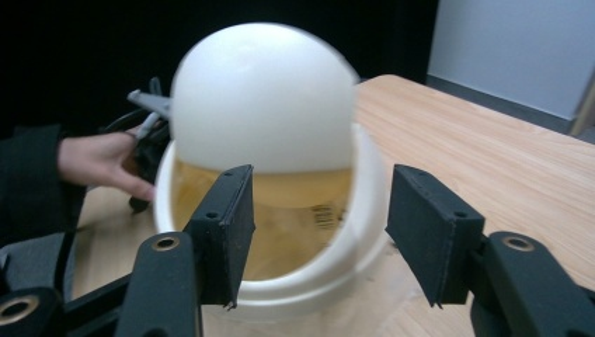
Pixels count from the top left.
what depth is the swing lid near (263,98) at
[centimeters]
12.8 centimeters.
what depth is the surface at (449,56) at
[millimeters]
1627 millimeters.
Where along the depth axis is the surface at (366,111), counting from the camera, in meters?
0.528 meters.
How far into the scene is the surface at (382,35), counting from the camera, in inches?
61.4 inches.
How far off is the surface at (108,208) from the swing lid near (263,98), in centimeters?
40.8 centimeters.
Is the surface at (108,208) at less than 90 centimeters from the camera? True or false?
True.
